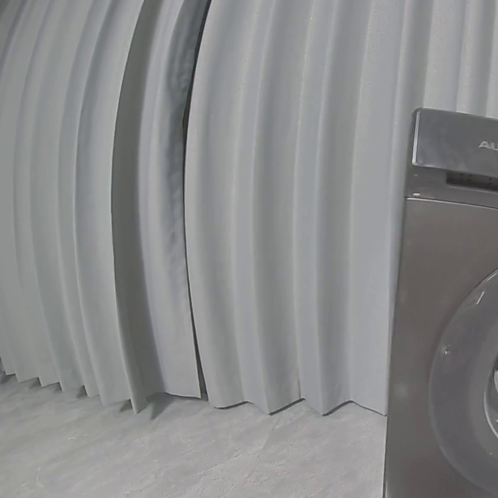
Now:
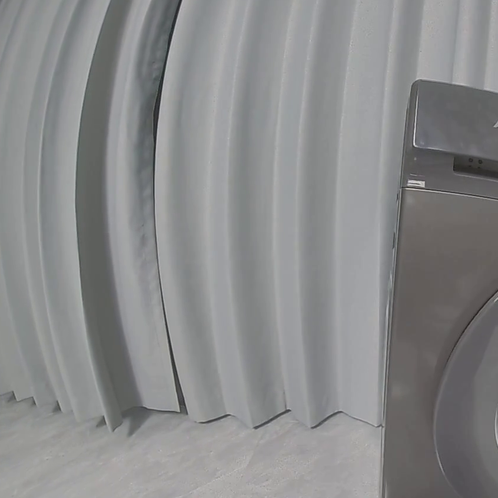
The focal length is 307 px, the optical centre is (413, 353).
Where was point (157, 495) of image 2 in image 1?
[178, 471]
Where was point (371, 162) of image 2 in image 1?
[382, 170]
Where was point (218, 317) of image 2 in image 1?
[241, 310]
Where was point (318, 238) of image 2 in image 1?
[334, 238]
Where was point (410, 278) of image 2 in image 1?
[410, 270]
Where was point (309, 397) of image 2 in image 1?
[322, 387]
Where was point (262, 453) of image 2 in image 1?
[277, 436]
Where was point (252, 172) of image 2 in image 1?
[274, 178]
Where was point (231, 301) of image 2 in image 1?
[253, 294]
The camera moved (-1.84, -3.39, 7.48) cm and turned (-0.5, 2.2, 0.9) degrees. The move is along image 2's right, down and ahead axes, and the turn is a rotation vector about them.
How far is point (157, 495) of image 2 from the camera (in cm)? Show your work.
Same point in image 1: (178, 471)
Lens distortion: too large to triangulate
Estimated depth ~ 64.3 cm
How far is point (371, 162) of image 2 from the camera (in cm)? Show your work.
Same point in image 1: (382, 170)
Lens distortion: too large to triangulate
Estimated depth ~ 73.0 cm
